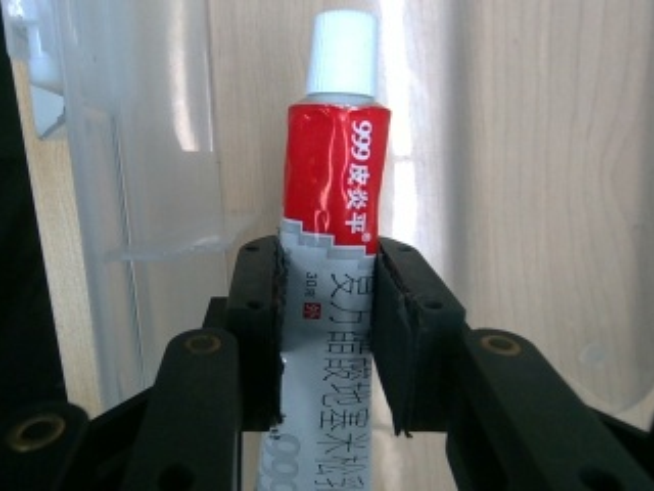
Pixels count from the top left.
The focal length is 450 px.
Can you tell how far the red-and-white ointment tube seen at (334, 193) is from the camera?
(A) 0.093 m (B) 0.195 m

(A) 0.093 m

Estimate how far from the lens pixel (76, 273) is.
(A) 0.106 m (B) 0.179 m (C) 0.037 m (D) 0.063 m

(B) 0.179 m

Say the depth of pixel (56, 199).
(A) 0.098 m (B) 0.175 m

(B) 0.175 m

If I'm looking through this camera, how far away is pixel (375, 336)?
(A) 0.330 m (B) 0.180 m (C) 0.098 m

(C) 0.098 m

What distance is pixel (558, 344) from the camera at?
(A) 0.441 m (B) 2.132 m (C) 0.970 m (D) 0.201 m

(D) 0.201 m

